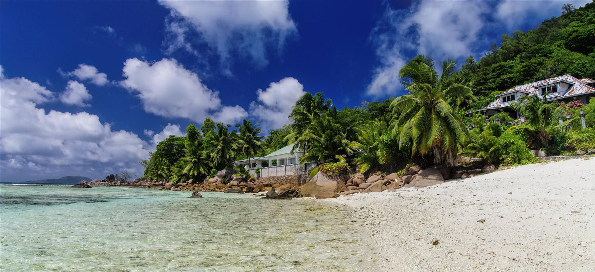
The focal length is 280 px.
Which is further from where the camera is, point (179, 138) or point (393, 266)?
point (179, 138)

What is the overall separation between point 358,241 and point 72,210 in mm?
14169

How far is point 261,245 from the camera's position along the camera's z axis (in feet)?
19.2

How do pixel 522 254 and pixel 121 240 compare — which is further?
pixel 121 240

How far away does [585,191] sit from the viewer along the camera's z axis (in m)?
6.17

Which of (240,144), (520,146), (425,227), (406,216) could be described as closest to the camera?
(425,227)

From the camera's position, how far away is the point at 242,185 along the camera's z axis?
32594 mm

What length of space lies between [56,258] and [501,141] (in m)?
17.4

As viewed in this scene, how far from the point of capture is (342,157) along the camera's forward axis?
75.6 ft

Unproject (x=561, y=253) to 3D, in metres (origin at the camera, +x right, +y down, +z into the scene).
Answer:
(3.39, 1.51, 3.54)

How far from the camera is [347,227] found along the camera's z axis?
7520 mm

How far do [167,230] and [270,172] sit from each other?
977 inches

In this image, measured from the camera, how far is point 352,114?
45906 millimetres

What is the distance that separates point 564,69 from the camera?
43.8 m

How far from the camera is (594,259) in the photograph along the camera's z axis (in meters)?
3.20

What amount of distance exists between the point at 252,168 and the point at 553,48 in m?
58.9

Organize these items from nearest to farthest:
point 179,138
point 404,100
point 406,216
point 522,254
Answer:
1. point 522,254
2. point 406,216
3. point 404,100
4. point 179,138

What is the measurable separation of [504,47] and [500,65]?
12.5 m

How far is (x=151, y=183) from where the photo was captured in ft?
229

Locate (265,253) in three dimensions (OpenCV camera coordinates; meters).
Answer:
(-0.61, 2.25, 5.25)

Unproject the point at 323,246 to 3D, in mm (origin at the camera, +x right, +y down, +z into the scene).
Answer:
(540, 2271, 5656)

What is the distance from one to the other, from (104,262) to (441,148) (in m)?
15.5
